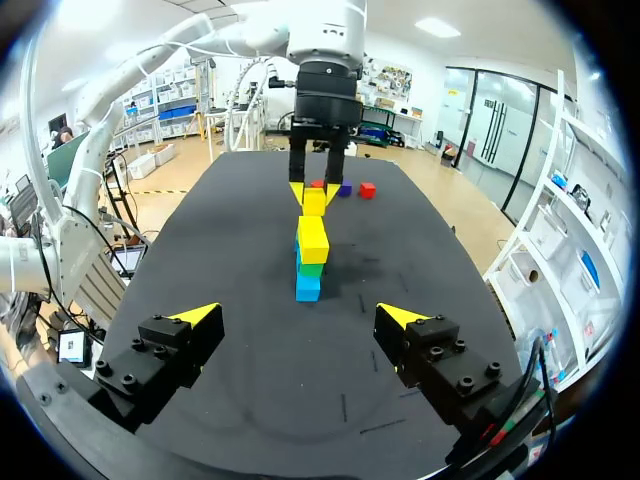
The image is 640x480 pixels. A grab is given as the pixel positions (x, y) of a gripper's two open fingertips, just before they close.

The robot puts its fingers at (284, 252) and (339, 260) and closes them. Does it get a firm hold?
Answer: Yes

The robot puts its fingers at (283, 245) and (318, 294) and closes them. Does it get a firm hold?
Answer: No

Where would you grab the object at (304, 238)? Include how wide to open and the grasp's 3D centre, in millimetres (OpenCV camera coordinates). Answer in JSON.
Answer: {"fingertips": [[291, 248], [331, 250]], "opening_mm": 53, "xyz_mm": [7, 22, 283]}

